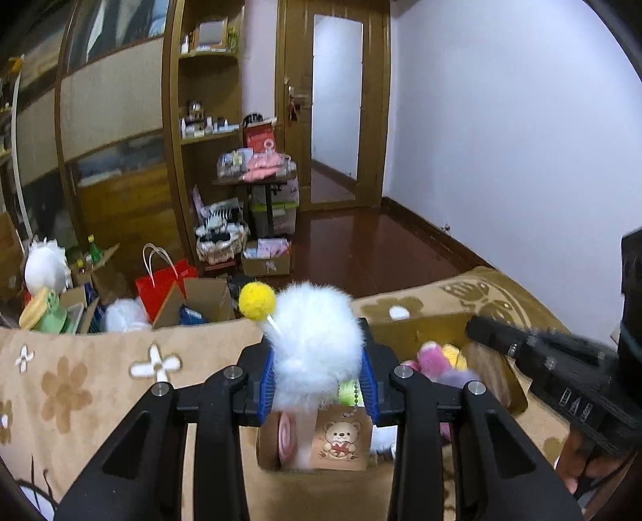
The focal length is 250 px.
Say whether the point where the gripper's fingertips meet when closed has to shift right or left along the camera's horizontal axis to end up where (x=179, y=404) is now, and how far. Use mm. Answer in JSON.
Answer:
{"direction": "left", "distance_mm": 46}

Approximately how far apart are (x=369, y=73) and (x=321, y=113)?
1.716 feet

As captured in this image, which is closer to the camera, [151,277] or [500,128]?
[151,277]

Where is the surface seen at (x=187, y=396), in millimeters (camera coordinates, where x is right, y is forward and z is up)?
(-45, 68, -46)

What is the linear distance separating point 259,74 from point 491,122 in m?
1.463

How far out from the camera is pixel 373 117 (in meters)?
1.692

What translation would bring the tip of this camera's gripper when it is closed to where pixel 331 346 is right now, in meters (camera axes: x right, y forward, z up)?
(0.005, -0.041, 0.003)

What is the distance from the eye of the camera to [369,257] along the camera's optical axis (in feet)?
4.799

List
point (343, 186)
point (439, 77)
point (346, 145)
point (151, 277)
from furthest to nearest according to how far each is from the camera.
point (343, 186), point (346, 145), point (439, 77), point (151, 277)

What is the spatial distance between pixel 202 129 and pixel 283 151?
73.1 cm

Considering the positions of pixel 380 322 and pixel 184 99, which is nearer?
pixel 380 322

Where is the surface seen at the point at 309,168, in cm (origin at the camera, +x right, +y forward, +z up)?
(-6.2, 177.5, 70.8)

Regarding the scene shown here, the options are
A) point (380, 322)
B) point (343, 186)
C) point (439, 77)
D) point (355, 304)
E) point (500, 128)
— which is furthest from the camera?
point (343, 186)

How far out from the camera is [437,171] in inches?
57.66

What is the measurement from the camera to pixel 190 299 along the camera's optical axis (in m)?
0.770

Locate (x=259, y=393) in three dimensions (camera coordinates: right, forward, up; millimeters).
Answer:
(-19, 73, -44)

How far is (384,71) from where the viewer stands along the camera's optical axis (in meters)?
1.489

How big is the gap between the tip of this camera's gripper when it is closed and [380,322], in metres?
0.134

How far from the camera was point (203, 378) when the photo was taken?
290mm

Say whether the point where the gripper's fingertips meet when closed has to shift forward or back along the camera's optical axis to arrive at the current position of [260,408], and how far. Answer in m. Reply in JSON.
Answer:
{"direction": "back", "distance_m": 0.063}

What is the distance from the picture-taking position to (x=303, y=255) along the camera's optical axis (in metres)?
1.446

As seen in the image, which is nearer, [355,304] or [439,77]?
[355,304]

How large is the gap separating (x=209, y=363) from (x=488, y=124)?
1547 millimetres

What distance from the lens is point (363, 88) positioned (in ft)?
5.075

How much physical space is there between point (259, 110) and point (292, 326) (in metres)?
1.736

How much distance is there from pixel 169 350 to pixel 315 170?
1772 mm

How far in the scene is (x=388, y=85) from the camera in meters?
1.565
